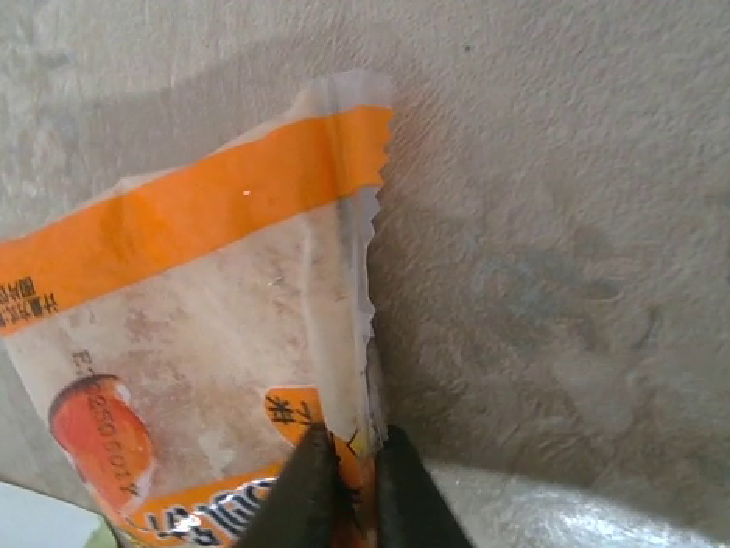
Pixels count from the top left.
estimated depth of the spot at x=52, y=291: 0.11 m
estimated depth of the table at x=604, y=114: 0.06 m
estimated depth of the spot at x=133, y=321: 0.10 m
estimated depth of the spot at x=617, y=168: 0.07 m
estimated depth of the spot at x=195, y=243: 0.09 m
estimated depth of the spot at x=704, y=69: 0.06 m
